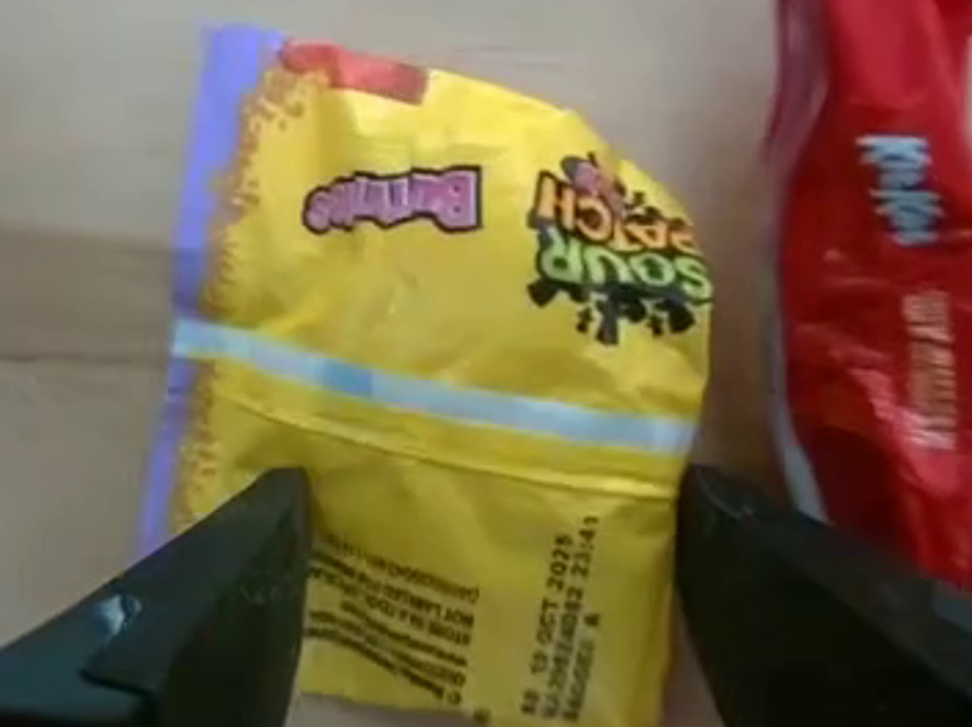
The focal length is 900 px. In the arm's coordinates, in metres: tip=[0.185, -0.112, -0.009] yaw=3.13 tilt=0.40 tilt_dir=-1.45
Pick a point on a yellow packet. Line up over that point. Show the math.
Yellow packet: pixel (447, 384)
Spot straight below the gripper: (516, 517)
Offset right in the picture ~ -0.008 m
Offset up in the picture ~ 0.016 m
Picture right, in the arm's axes = (cos(yaw), sin(yaw)) = (cos(3.13), sin(3.13)) = (-1.000, 0.012)
Picture up, in the arm's axes = (-sin(yaw), cos(yaw)) = (-0.012, -1.000)
Move = offset right * picture right + offset up * picture up = -0.008 * (-1.000, 0.012) + 0.016 * (-0.012, -1.000) = (0.008, -0.016) m
New position = tip + move = (0.185, -0.112) + (0.008, -0.016) = (0.193, -0.128) m
Length of the move = sqrt(0.008**2 + (-0.016)**2) = 0.018 m
Lined up to begin with (within 0.02 m)? 0.018 < 0.02, so yes
